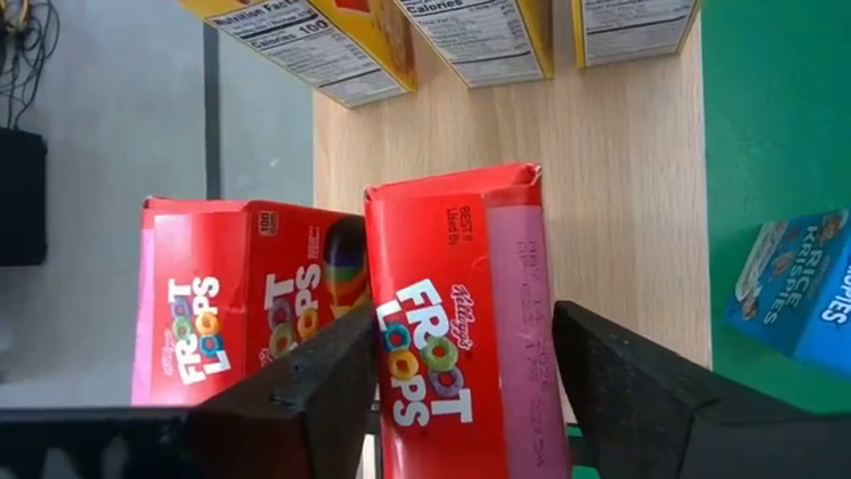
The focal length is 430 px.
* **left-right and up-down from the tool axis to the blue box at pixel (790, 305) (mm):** right by 165; down by 43
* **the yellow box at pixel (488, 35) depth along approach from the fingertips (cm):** 7.6
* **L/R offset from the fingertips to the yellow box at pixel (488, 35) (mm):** right by 11
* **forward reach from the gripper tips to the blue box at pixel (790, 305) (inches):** 3.5
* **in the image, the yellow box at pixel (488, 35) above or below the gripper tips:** above
